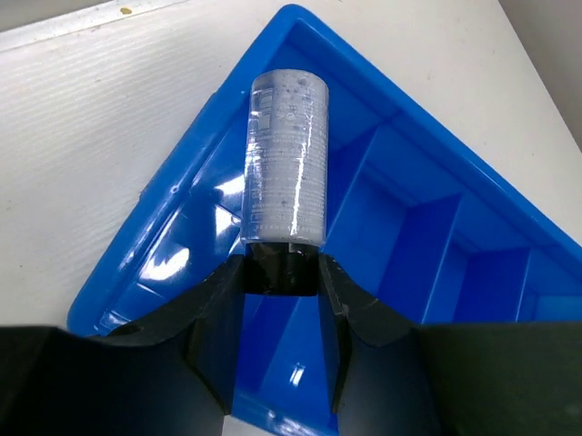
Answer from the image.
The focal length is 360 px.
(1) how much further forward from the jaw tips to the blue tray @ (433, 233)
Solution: 7.2 cm
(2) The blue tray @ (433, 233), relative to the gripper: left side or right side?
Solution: right
